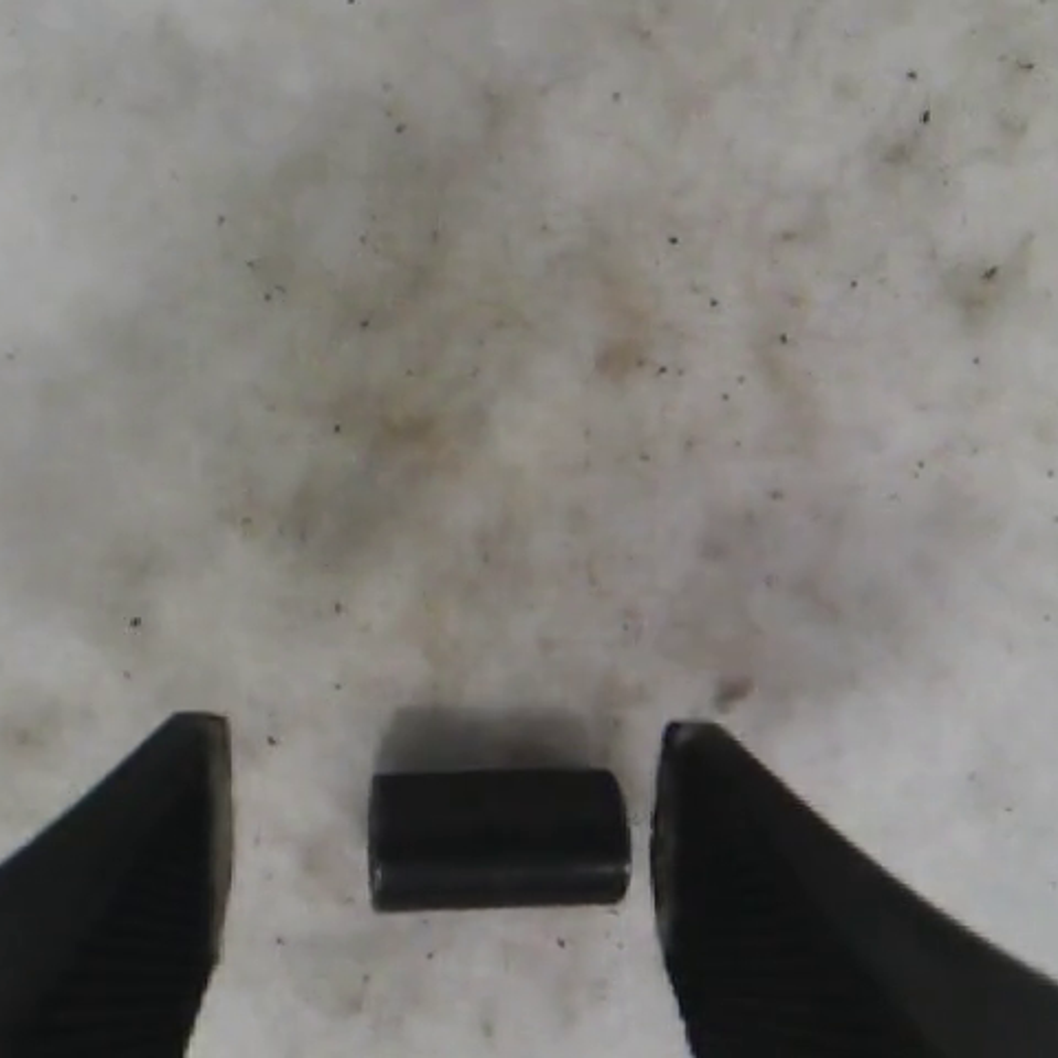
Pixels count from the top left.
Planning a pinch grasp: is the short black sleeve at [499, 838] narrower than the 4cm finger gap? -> yes
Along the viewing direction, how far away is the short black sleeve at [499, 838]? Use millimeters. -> Depth: 143mm.
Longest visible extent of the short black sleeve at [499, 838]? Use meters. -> It's 0.034m long.
